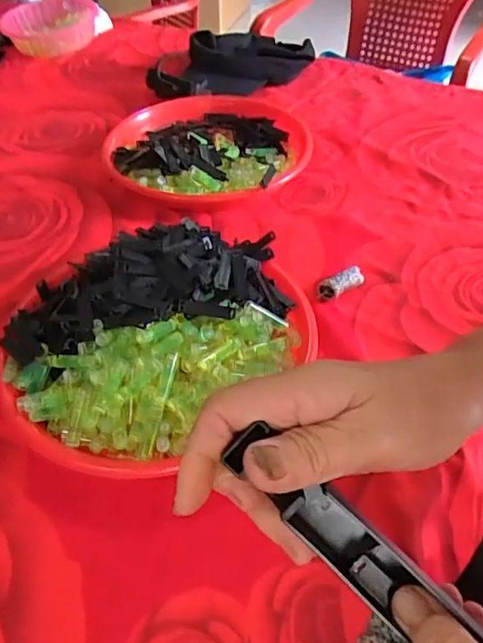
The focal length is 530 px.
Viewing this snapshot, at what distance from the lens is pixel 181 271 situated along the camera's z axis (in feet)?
1.401

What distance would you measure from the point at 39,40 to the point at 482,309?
82.9 cm

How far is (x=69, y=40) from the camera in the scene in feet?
2.948

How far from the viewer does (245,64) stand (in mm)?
783

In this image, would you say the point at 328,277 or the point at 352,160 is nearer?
the point at 328,277

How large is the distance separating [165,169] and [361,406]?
44.7cm

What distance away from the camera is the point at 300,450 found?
221 millimetres

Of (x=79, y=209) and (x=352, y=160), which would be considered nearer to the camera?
(x=79, y=209)

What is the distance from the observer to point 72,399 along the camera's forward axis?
39.1 cm

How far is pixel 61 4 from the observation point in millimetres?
943

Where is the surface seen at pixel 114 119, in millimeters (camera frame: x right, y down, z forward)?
(-183, -290, 760)

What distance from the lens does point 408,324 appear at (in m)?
0.472

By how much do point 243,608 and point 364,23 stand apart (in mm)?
1574

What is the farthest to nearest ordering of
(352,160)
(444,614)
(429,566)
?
1. (352,160)
2. (429,566)
3. (444,614)

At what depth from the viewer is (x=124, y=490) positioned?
364 mm

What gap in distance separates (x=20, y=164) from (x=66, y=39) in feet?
1.166

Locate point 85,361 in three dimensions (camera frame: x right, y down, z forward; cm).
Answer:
(-11.7, 3.0, 39.5)

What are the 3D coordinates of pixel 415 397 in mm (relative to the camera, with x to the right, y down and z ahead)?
(74, 32, 226)

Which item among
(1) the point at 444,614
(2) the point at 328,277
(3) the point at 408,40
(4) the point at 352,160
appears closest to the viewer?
(1) the point at 444,614

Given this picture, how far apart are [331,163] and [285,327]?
0.319 meters

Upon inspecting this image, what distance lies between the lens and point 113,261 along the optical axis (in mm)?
425

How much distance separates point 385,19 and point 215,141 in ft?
3.463
